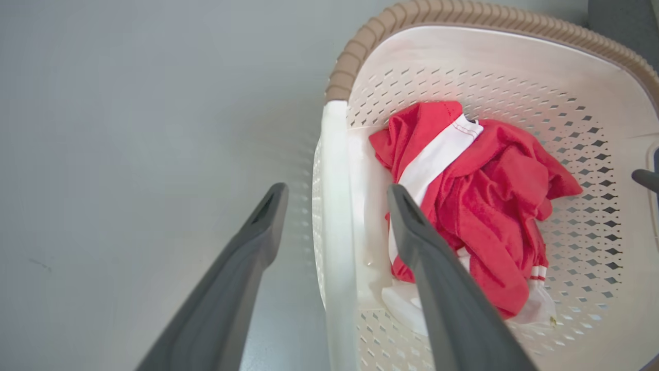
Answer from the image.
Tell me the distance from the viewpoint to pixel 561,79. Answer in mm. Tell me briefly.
The depth of pixel 561,79 is 184 mm.
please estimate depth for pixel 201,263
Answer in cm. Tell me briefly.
From the lens, pixel 201,263 is about 23.2 cm away.
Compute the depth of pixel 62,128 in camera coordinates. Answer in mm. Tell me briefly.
The z-distance from the camera to pixel 62,128 is 212 mm.
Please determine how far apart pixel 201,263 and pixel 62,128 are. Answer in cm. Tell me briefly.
As the crow flies, pixel 201,263 to pixel 62,128 is 17.3 cm.
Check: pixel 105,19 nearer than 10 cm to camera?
no
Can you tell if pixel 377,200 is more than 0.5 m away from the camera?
no
